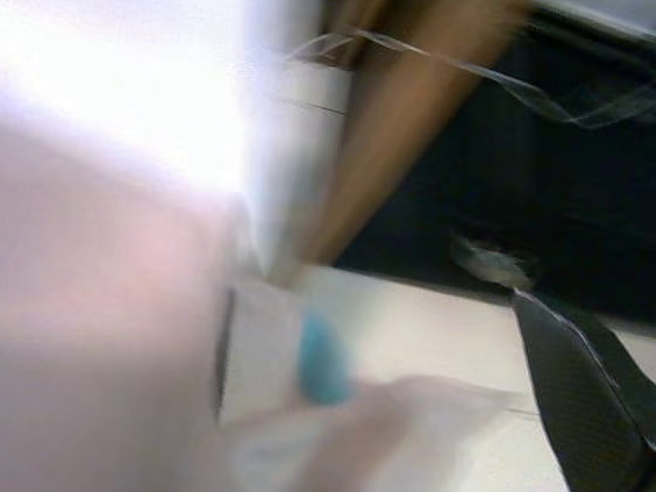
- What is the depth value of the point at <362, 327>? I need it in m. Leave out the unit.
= 0.771
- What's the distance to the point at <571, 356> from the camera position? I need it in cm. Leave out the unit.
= 8.4
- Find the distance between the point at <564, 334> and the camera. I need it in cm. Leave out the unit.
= 8.7
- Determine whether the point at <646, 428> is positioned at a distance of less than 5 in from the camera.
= yes
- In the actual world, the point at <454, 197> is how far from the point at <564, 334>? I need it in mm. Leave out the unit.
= 754
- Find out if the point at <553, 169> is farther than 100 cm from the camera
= no
